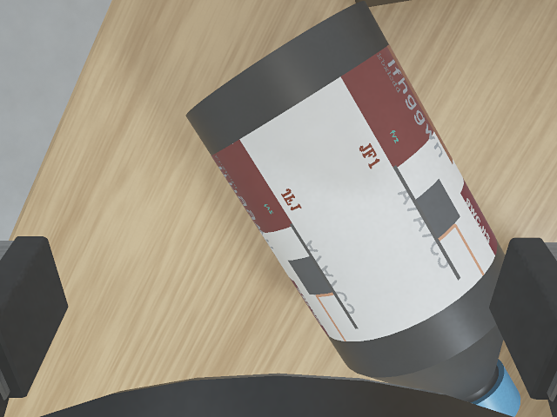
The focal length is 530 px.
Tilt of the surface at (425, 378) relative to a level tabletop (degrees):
41
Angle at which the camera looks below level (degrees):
79
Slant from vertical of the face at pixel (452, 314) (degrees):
79
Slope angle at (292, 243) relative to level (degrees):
47
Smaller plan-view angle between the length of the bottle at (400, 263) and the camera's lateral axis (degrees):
58
